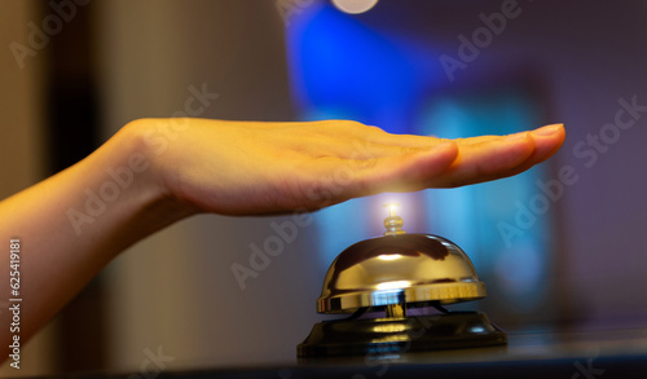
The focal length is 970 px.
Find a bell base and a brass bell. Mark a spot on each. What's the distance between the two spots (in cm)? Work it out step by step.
Bell base: pixel (400, 335), depth ≈ 39.8 cm
Brass bell: pixel (396, 295), depth ≈ 41.4 cm
Gap across the image ≈ 1.5 cm
Depth gap = 41.4 - 39.8 = 1.6 cm
Straight-line distance = sqrt(gap across the image^2 + depth gap^2) = sqrt(1.5^2 + 1.6^2) = 2.2 cm
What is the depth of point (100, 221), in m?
0.474
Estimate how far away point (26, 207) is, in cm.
47.8
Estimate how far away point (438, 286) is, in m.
0.416
